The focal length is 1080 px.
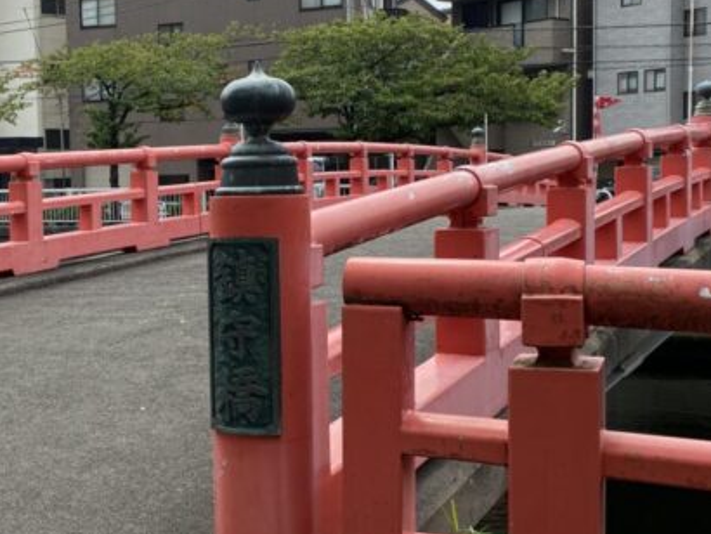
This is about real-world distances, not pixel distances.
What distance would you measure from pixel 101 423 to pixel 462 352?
163 centimetres

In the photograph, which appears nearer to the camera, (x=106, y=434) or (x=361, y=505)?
(x=361, y=505)

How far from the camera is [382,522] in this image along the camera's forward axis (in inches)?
109

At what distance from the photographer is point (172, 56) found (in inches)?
1289

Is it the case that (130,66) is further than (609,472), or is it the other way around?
(130,66)

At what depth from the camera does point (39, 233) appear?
9.07m

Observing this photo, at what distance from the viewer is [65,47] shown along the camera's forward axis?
114 ft

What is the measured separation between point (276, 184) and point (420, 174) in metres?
16.2

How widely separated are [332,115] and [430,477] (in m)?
31.5

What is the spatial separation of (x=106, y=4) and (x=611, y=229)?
35695 mm

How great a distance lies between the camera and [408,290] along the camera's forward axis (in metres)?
2.73

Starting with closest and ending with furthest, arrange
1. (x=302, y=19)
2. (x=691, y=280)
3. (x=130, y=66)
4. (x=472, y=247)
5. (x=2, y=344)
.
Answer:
(x=691, y=280) → (x=472, y=247) → (x=2, y=344) → (x=130, y=66) → (x=302, y=19)

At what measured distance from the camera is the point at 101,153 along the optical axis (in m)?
10.00

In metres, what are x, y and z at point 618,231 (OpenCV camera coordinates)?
(1.67, -0.23, 7.22)

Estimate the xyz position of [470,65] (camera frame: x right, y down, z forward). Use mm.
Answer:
(3219, -5736, 31233)

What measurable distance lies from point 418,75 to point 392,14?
9.69m

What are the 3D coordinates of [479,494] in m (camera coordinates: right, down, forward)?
(0.47, 0.87, 4.25)

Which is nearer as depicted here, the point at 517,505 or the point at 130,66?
the point at 517,505

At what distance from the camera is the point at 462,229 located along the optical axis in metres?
4.00

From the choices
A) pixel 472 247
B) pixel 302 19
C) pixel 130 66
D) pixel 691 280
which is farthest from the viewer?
pixel 302 19

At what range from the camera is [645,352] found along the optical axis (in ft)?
27.2

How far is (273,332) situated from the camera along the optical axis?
107 inches

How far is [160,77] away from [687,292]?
3052 cm
